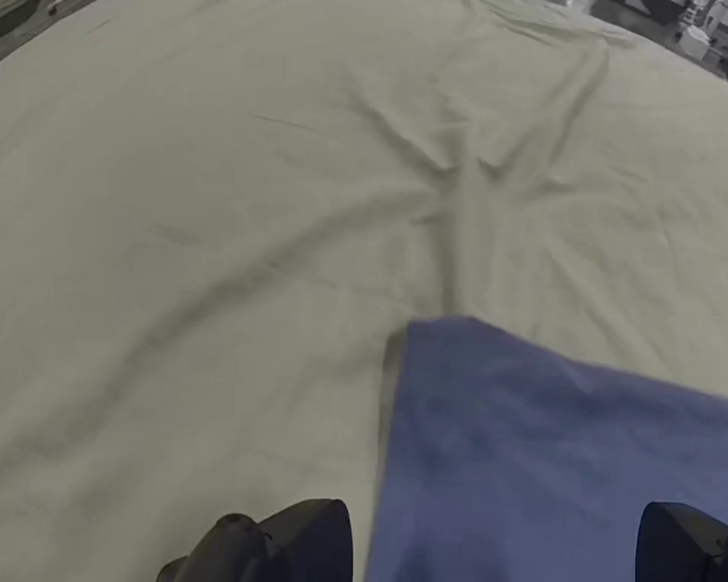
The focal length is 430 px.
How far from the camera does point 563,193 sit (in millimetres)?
258

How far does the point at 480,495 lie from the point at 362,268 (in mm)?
120

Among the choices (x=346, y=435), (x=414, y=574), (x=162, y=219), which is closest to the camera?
(x=414, y=574)

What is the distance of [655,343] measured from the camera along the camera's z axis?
19.0cm

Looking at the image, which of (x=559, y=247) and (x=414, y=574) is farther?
(x=559, y=247)

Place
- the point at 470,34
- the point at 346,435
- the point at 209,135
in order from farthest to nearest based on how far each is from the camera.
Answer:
the point at 470,34 → the point at 209,135 → the point at 346,435

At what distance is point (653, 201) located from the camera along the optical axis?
0.873 feet

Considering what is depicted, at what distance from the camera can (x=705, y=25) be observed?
7.397 feet

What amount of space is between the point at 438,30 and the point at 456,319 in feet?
1.28

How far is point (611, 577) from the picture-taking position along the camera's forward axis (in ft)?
0.39

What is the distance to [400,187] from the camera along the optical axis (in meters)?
0.25

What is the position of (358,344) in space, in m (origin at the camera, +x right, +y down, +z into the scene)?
(-0.003, 0.023, 0.187)

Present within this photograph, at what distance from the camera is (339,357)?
0.602 ft

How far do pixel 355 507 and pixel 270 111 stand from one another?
26.5cm

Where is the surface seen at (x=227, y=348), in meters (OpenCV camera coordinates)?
(-0.061, 0.024, 0.185)

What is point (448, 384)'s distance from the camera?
17.0 cm

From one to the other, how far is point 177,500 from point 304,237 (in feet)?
0.45

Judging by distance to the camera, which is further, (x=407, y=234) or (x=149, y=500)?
(x=407, y=234)

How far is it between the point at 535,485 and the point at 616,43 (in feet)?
2.22

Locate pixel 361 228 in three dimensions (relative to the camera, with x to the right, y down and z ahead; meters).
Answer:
(-0.002, -0.033, 0.229)

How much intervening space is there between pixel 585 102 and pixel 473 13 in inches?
9.59

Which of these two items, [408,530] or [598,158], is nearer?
[408,530]

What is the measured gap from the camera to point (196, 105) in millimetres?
304
